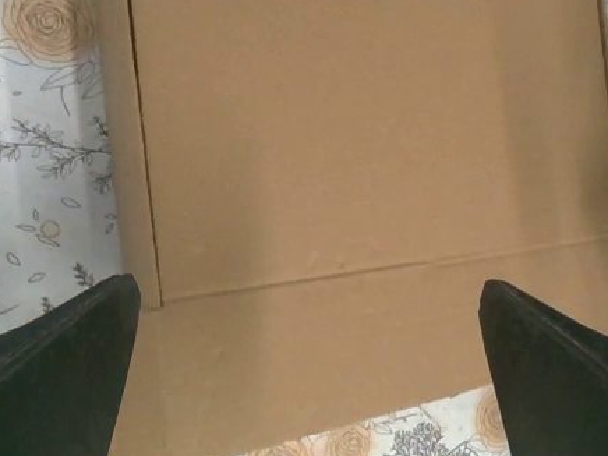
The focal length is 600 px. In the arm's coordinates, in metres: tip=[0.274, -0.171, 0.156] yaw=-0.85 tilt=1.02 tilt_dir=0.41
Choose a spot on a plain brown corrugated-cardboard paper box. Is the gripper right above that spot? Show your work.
Plain brown corrugated-cardboard paper box: pixel (360, 119)
Going straight down, the gripper lands at: (211, 277)
Offset right in the image ≈ 0.064 m
Offset up in the image ≈ 0.066 m
Image right, in the arm's axes = (cos(yaw), sin(yaw)) = (cos(-0.85), sin(-0.85)) = (0.660, -0.751)
Image up, in the arm's axes = (-sin(yaw), cos(yaw)) = (0.751, 0.660)
Move = offset right × image right + offset up × image up = 0.064 × (0.660, -0.751) + 0.066 × (0.751, 0.660) = (0.092, -0.005) m
Target = tip + move = (0.274, -0.171) + (0.092, -0.005) = (0.366, -0.176) m
Length of the move = √(0.092² + (-0.005)²) = 0.092 m
Lined up (within 0.02 m)? 0.092 ≥ 0.02, so no
